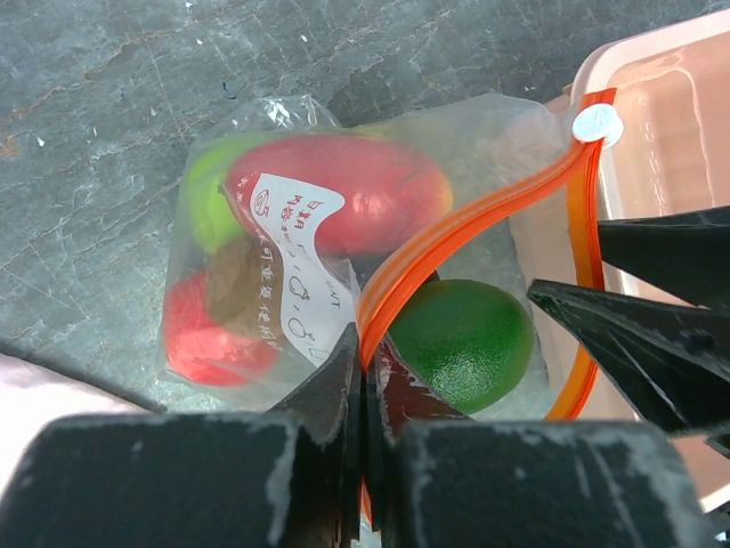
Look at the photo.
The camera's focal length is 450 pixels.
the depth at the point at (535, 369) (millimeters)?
About 407 millimeters from the camera.

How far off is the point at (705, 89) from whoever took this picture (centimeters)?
It's roughly 37.0 centimeters from the lens.

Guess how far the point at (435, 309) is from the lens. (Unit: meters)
Its depth is about 0.198 meters.

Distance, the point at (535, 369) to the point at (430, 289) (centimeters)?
Roughly 24.8 centimeters.

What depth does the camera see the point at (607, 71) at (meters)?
The depth is 0.225 meters.

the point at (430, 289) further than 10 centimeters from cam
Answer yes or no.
yes

